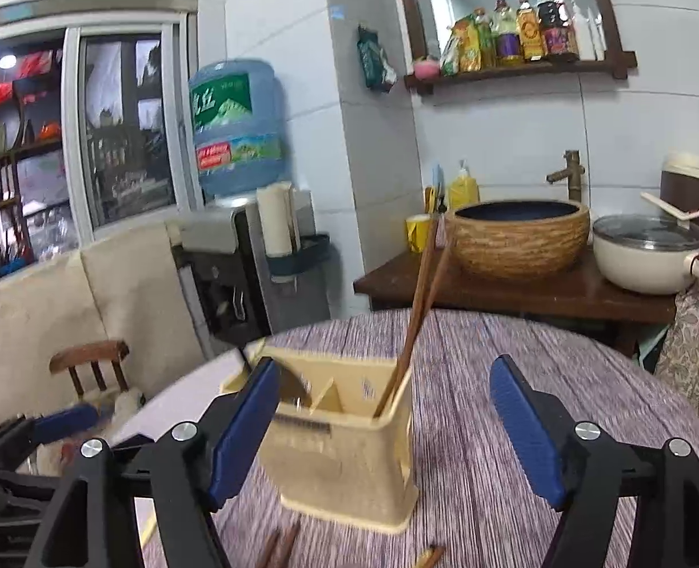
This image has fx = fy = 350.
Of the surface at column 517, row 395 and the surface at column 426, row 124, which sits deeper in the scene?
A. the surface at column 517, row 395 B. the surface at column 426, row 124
B
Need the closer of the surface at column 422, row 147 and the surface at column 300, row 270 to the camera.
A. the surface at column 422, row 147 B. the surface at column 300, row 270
B
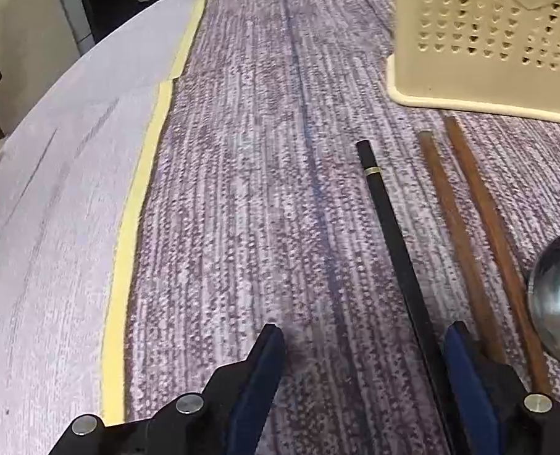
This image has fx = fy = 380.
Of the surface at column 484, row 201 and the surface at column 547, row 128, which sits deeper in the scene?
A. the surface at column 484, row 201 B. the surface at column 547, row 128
B
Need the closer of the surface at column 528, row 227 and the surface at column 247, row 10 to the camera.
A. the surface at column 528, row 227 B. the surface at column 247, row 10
A
